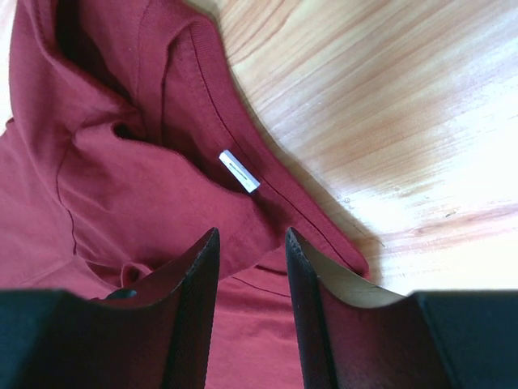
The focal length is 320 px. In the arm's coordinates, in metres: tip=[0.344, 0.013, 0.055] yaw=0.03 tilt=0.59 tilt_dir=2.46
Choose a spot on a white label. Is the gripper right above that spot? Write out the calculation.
White label: at (240, 170)
Going straight down, the gripper lands at: (280, 204)
Offset right in the picture ≈ -0.019 m
Offset up in the picture ≈ 0.021 m
Picture right, in the arm's axes = (cos(yaw), sin(yaw)) = (cos(0.03), sin(0.03)) = (1.000, 0.030)
Picture up, in the arm's axes = (-sin(yaw), cos(yaw)) = (-0.030, 1.000)
Move = offset right · picture right + offset up · picture up = -0.019 · (1.000, 0.030) + 0.021 · (-0.030, 1.000) = (-0.020, 0.020) m
Goal = tip + move = (0.344, 0.013) + (-0.020, 0.020) = (0.324, 0.033) m
Length of the move = √((-0.020)² + 0.020²) = 0.028 m
Lined up (within 0.02 m)? 0.028 ≥ 0.02, so no
